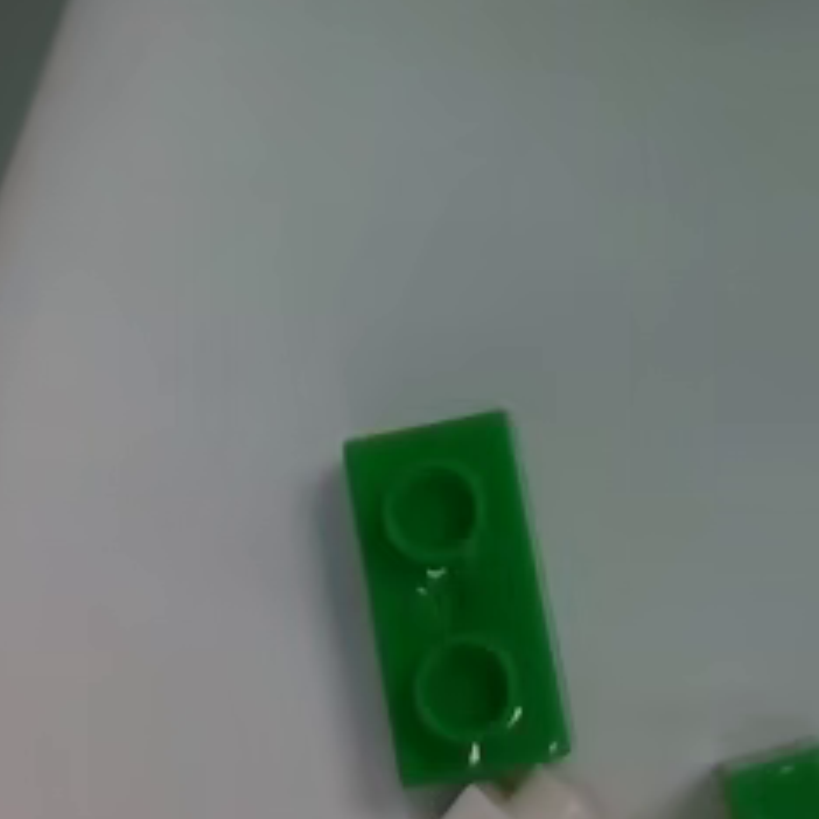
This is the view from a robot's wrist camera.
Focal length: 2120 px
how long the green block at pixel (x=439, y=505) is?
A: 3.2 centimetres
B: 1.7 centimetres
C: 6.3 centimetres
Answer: A
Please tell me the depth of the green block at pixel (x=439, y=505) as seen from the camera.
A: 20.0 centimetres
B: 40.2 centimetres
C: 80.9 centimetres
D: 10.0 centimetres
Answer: A
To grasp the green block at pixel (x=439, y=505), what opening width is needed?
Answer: 1.6 centimetres.
